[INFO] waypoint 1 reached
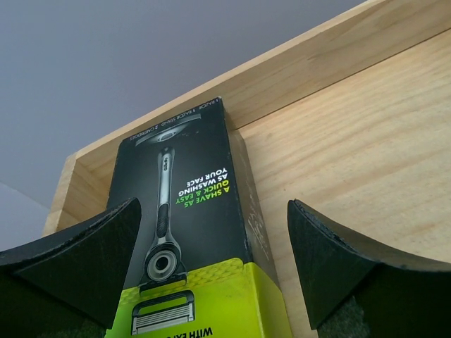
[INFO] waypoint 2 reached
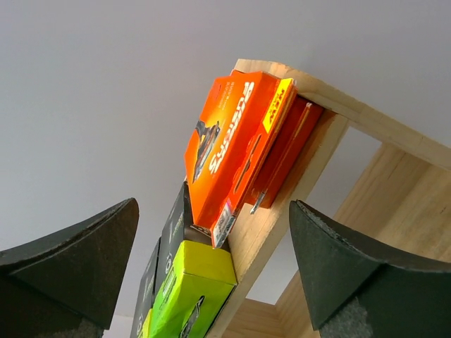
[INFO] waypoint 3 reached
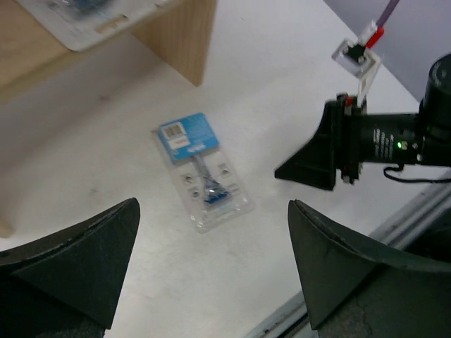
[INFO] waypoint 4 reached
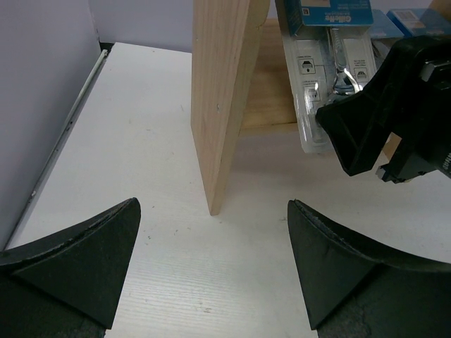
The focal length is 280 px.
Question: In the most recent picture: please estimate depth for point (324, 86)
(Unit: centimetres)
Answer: 27.1 cm.

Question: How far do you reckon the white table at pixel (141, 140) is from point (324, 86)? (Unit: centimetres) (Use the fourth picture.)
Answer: 35.3 cm.

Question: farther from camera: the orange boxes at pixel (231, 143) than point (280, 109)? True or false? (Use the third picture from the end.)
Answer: True.

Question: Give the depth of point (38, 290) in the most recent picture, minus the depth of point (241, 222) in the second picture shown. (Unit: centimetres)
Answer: -23.1 cm.

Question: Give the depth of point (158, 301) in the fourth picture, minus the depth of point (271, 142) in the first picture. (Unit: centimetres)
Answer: 12.8 cm.

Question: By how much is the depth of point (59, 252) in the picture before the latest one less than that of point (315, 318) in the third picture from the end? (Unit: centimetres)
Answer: 3.1 cm.

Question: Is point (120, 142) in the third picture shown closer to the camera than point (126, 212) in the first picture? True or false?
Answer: False.

